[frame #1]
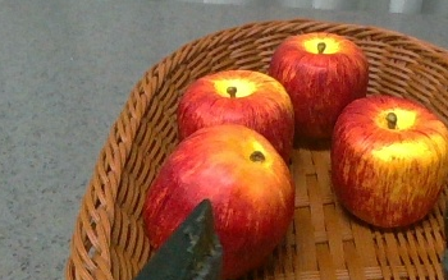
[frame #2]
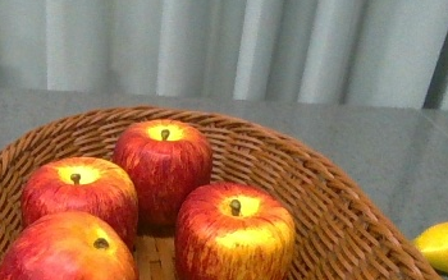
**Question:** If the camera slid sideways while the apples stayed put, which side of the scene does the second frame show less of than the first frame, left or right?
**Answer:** left

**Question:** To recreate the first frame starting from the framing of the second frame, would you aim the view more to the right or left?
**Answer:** left

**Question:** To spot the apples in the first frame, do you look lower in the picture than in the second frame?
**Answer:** no

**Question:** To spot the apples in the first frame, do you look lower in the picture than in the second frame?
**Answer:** no

